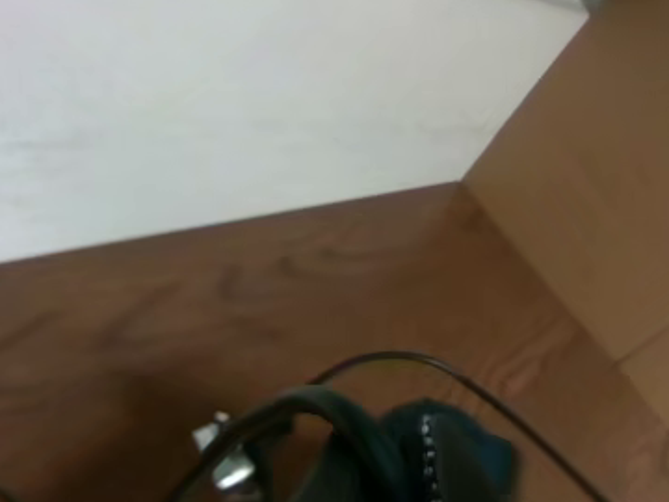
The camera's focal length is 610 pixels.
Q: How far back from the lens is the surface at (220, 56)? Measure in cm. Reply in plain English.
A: Along the camera's viewing axis, the surface at (220, 56) is 51.7 cm out.
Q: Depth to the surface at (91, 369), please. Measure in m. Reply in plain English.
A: Relative to the camera, the surface at (91, 369) sits at a depth of 0.546 m.
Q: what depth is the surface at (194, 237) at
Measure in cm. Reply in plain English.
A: The estimated depth of the surface at (194, 237) from the camera is 69.6 cm.
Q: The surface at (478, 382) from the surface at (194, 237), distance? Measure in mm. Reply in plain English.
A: From the surface at (478, 382) to the surface at (194, 237) it is 388 mm.
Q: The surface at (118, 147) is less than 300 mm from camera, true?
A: no
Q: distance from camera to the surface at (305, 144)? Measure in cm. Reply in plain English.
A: The surface at (305, 144) has a depth from the camera of 69.8 cm.
